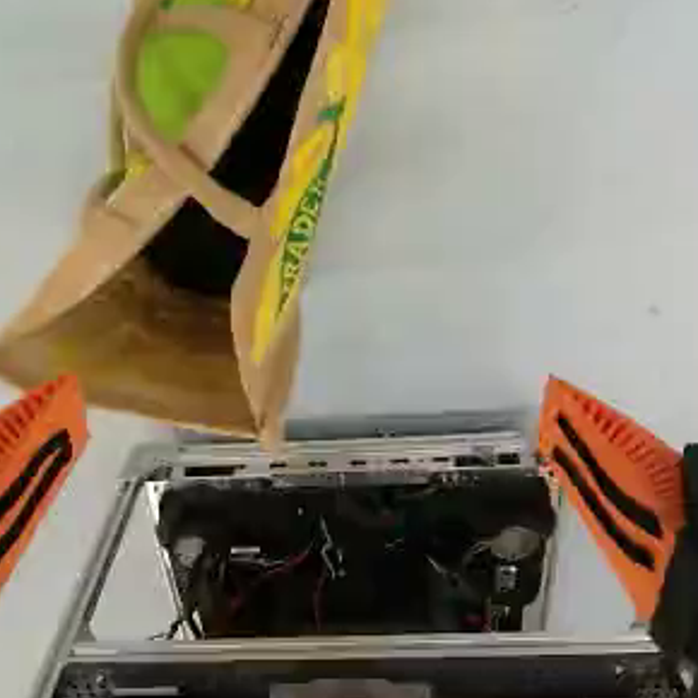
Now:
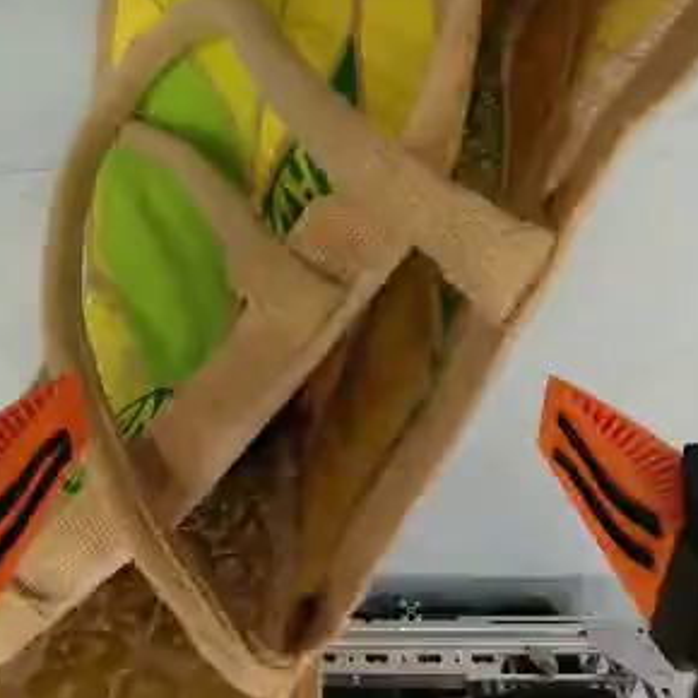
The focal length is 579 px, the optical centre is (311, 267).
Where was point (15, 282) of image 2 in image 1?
[76, 162]
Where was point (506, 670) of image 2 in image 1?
[459, 464]
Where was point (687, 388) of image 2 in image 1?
[579, 227]
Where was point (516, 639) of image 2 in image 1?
[466, 443]
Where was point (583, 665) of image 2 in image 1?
[520, 459]
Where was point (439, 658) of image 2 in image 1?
[406, 460]
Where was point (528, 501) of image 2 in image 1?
[470, 335]
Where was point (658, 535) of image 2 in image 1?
on the gripper
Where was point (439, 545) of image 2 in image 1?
[405, 379]
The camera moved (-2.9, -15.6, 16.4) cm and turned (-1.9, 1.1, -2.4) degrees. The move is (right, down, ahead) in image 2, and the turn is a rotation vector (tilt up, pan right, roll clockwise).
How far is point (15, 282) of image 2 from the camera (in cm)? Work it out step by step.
Same point in image 1: (76, 162)
Lens distortion: small
Without the rotation = (76, 162) rotated by (1.9, -1.1, 2.4) degrees = (66, 131)
Disparity in y = 131 − 282 = -151 px
Pixels from centre = 131 − 267 = -136 px
Depth = (focal length × move down − pixels from centre × move ahead) ÷ disparity = (579 × (-15.6) − (-136) × 16.4) ÷ (-151) = (-9032.4 − (-2230.4)) ÷ (-151) = -6802 ÷ (-151) = 45.0 cm
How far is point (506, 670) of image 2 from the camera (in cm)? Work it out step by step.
Same point in image 1: (459, 464)
Lens distortion: small
Without the rotation = (459, 464) rotated by (1.9, -1.1, 2.4) degrees = (438, 448)
Disparity in y = 448 − 670 = -222 px
Pixels from centre = 448 − 267 = 181 px
Depth = (focal length × move down − pixels from centre × move ahead) ÷ disparity = (579 × (-15.6) − 181 × 16.4) ÷ (-222) = (-9032.4 − 2968.4) ÷ (-222) = -12000.8 ÷ (-222) = 54.1 cm
